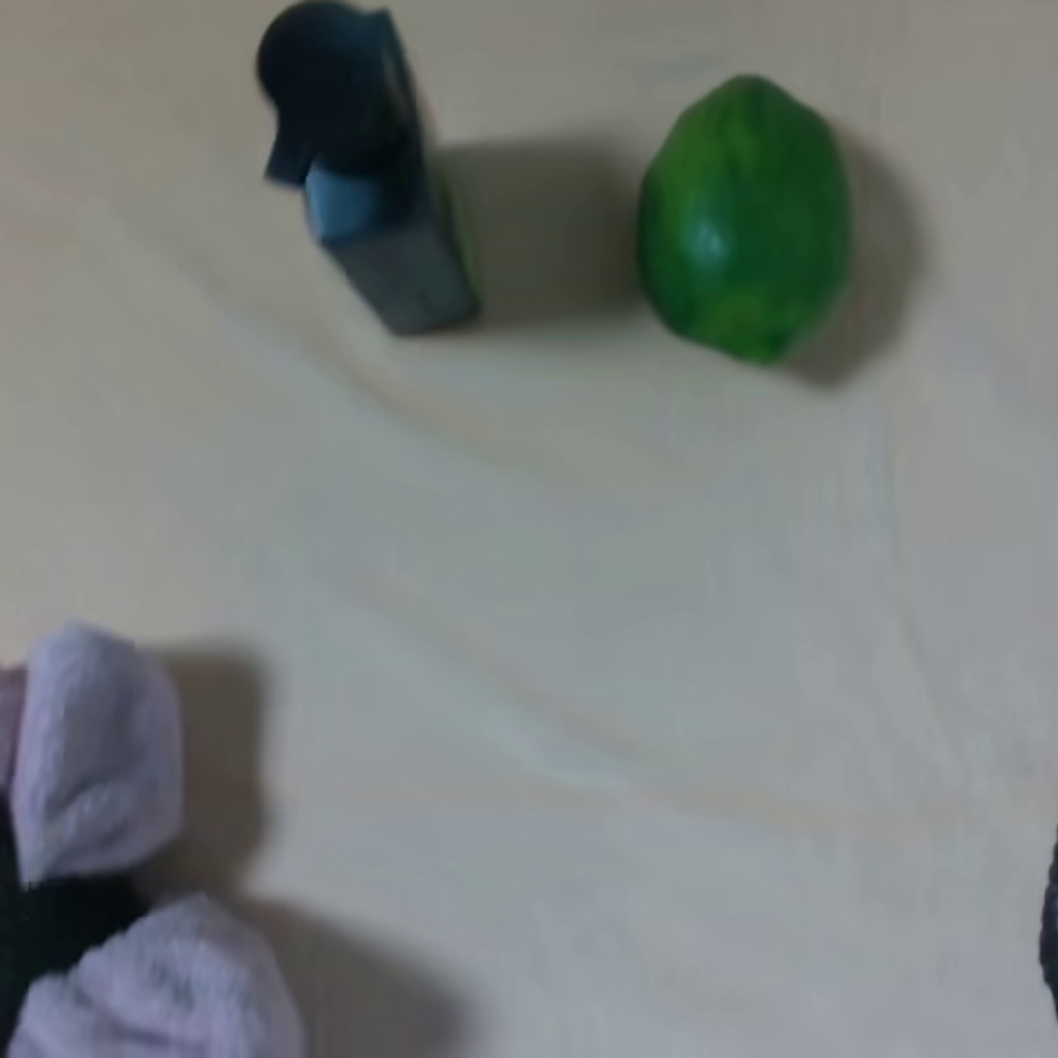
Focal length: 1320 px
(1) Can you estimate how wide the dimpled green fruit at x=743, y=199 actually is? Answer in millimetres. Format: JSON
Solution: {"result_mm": 68}
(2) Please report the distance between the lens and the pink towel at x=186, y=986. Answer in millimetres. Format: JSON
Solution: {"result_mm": 367}
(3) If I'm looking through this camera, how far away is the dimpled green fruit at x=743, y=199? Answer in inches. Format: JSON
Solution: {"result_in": 14.9}
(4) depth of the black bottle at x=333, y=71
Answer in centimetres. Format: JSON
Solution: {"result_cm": 32.1}
